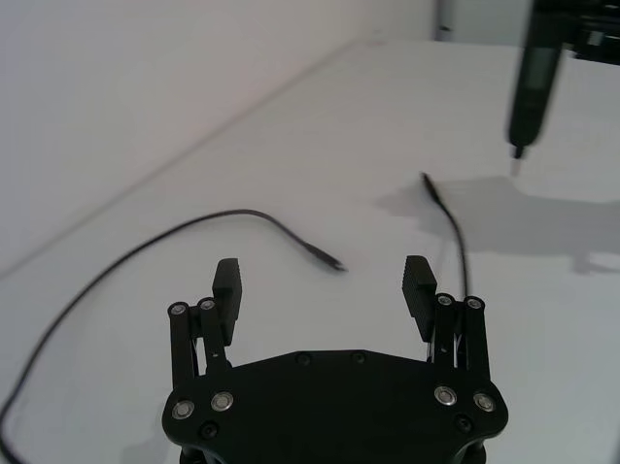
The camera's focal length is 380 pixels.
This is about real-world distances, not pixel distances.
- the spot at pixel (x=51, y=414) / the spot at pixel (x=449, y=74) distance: 66.6 centimetres.
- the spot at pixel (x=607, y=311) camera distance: 26.6 centimetres.
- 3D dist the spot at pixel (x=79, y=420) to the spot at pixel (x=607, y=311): 38.0 centimetres.
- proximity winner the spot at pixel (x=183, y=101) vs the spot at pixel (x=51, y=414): The spot at pixel (x=51, y=414).
